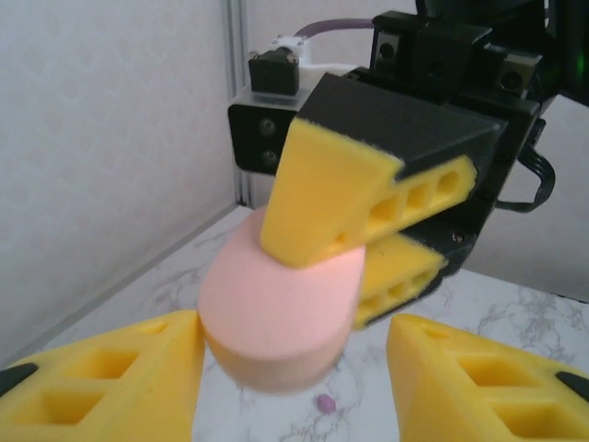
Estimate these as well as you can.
Between the pink oval charging case near 276,308 and pixel 543,318, the nearer to the camera turns out to be the pink oval charging case near 276,308.
The difference in camera distance, pixel 192,285 minus pixel 413,424, is 504 millimeters.
Of pixel 546,272 and pixel 494,89, the one farther from the camera is pixel 546,272.
Seen from the camera, of pixel 354,96 and pixel 271,368 the further one is pixel 354,96.
From pixel 543,318 to the pink oval charging case near 276,308 it is 589 millimeters.
As the crow flies, pixel 413,424 to pixel 192,285 is 541 millimeters.
